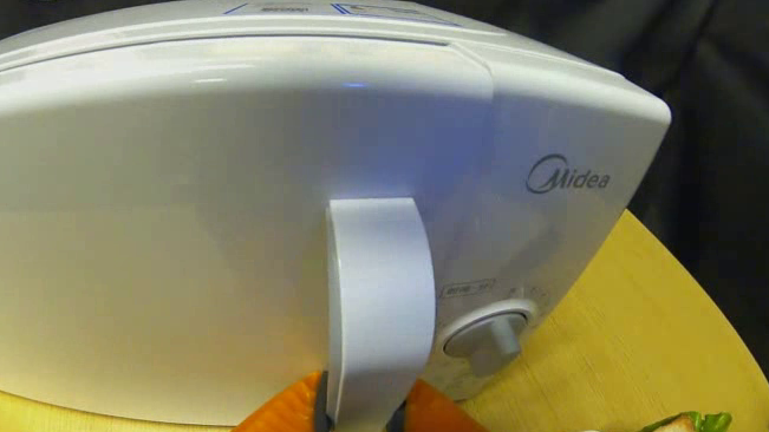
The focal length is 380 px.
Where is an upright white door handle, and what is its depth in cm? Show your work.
Position in the image: (377, 308)
Endpoints: (330, 321), (435, 322)
Size in the image = sqrt((435 - 330)^2 + (322 - 321)^2) = 105 px
True size ≈ 2.1 cm
Distance from the camera = focal length * true size / size in the image = 380 * 2.1 / 105 = 7.6 cm
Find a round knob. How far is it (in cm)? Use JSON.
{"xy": [488, 335], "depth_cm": 12.6}
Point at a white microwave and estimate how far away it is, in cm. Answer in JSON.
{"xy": [171, 188], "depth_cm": 7.6}
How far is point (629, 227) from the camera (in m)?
0.419
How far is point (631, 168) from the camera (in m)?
0.089
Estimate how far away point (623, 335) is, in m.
0.277
